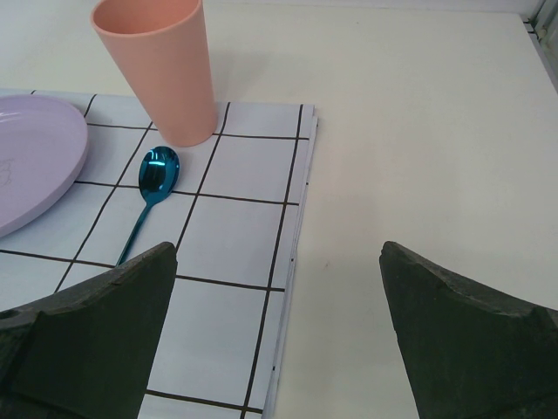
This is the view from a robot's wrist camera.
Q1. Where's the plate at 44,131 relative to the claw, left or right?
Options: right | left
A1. left

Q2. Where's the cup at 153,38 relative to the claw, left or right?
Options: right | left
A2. left

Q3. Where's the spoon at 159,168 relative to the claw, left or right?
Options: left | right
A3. left

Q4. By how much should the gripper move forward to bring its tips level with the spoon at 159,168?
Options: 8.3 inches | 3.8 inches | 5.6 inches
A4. 5.6 inches

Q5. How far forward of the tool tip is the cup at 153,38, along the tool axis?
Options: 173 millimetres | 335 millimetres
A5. 173 millimetres

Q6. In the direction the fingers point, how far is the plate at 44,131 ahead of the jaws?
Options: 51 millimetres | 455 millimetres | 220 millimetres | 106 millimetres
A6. 220 millimetres

